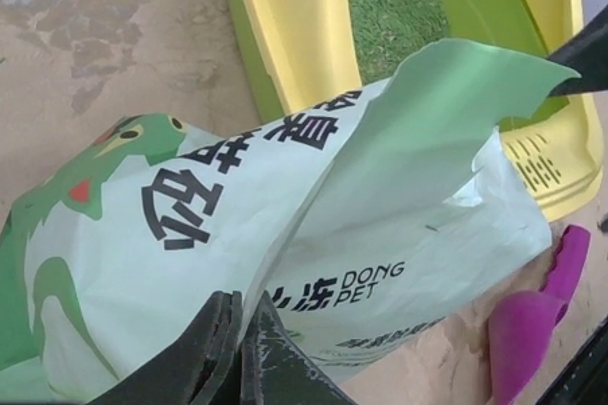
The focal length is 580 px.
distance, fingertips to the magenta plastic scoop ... 36 cm
